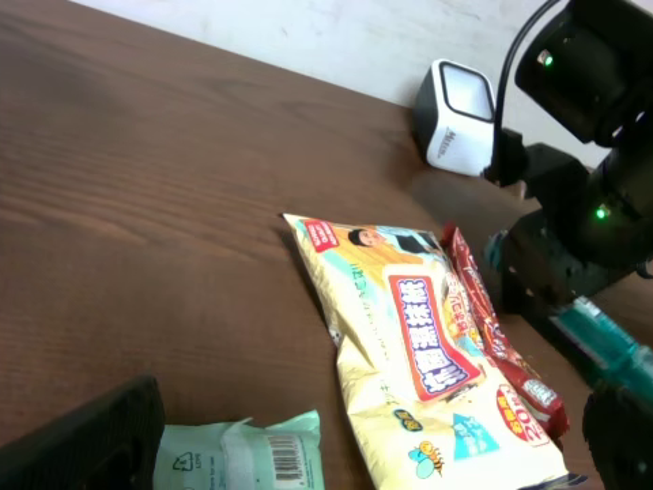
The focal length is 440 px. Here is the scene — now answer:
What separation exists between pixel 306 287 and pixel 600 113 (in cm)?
21.0

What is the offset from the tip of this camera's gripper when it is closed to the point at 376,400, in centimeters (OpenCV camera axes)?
(1.8, 5.0, 14.2)

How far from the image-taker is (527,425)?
9.56 inches

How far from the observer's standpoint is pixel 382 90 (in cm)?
58.4

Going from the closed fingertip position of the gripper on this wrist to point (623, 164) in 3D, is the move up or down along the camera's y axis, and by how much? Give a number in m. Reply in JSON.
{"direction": "up", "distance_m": 0.079}

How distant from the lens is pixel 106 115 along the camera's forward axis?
0.380 m

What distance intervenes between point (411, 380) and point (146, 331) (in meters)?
0.151

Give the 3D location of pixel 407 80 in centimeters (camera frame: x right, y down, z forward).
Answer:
(10.8, -21.7, 57.6)

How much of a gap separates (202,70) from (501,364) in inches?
16.39

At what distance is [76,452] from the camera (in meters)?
0.074

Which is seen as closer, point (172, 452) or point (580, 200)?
point (172, 452)

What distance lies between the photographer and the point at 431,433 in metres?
0.219

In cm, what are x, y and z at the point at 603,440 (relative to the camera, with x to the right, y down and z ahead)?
(5.5, 3.9, 8.2)

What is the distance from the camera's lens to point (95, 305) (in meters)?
0.257

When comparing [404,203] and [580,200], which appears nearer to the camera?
[580,200]

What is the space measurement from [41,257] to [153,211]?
0.074 meters

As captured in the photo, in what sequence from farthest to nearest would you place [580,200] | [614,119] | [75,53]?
[75,53] > [580,200] > [614,119]

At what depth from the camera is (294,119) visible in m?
0.475

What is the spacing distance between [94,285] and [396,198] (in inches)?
10.61

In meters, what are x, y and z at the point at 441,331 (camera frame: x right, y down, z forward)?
(0.074, 0.056, 0.279)

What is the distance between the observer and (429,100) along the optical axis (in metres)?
0.503

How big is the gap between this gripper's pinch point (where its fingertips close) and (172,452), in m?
0.136

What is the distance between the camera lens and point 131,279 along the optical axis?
0.276 m

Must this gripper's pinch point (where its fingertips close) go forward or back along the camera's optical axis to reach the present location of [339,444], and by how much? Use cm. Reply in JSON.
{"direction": "forward", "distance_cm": 14.6}

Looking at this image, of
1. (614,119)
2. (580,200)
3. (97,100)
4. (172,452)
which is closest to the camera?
(172,452)

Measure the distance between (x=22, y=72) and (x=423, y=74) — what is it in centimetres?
42.7
